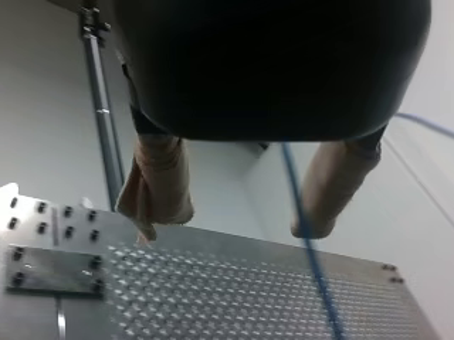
Which side of the photo is the small bolted plate at x=44, y=271 on, right or left? Left.
After a horizontal flip of this frame, like a selfie preview, where would the small bolted plate at x=44, y=271 appear: right or left? Right.
